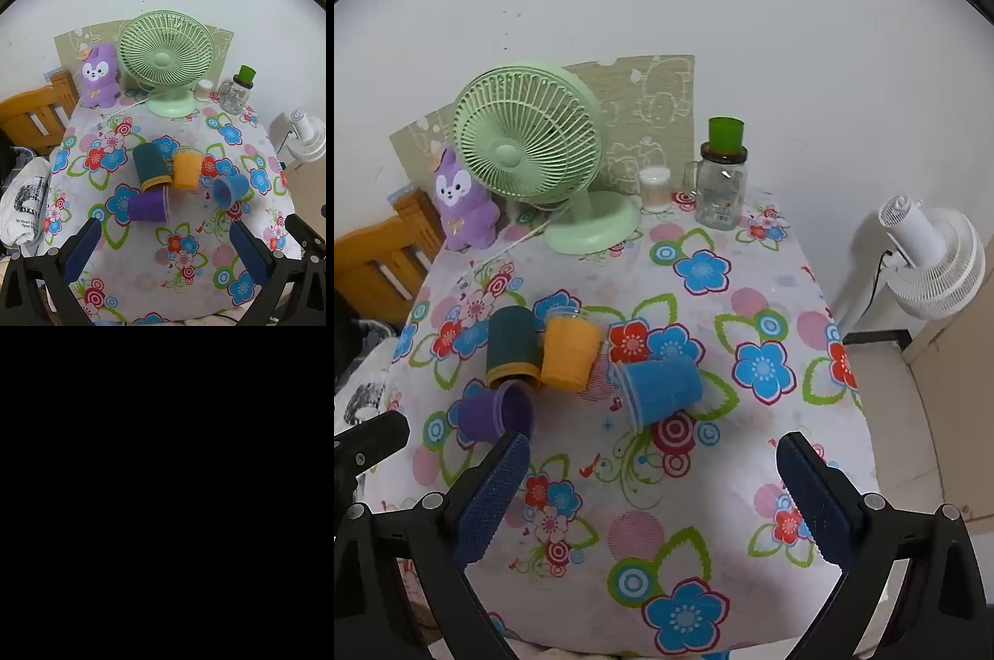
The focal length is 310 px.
How far back from the lens is pixel column 437, row 425? (Unit: inches) A rough figure will do. Leave out the unit.

13

So is pixel column 690, row 415 further from the camera than 6.4 inches, would you say? Return a boolean.

True

Need the camera-distance difference: pixel column 683, row 285 minus the clustered cups near column 563, row 356. (Unit: inches) A rough figure will do. Leave out the unit.

5

Let me know how far beyond pixel column 525, row 492 pixel column 621, row 349 sits along the viewing direction. (Unit: inches) A rough figure will do. Leave out the unit.

4

i need the depth for pixel column 597, row 518
(Unit: inches) A rough figure will do. Leave out the unit.

11

How far off is pixel column 581, row 82 from whoever took this picture? (Unit: inches) A rough figure will do. Leave out the unit.

10

